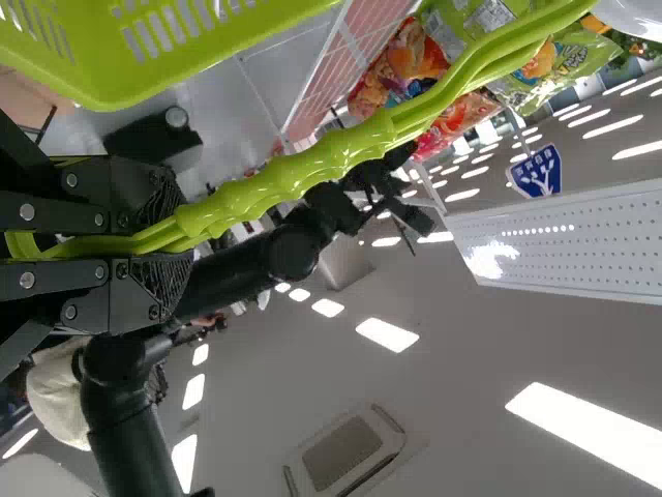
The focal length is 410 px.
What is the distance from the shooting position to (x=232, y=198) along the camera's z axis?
16.4 centimetres

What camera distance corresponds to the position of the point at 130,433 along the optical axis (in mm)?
468

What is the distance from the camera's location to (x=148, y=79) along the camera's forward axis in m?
0.28

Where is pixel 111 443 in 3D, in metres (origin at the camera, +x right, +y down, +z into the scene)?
(-0.251, 0.229, 0.462)

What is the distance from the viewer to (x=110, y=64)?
276 millimetres

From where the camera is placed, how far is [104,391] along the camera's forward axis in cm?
46.2

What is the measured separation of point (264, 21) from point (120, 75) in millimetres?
106

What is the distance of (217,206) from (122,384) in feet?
1.31

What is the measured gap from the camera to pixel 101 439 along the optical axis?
462 mm

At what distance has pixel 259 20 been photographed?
279 millimetres

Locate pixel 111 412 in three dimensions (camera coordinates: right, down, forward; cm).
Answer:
(-25.2, 19.3, 46.3)

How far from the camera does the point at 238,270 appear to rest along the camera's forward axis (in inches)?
20.43

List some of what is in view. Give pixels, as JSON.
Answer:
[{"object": "green handle", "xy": [310, 175]}]
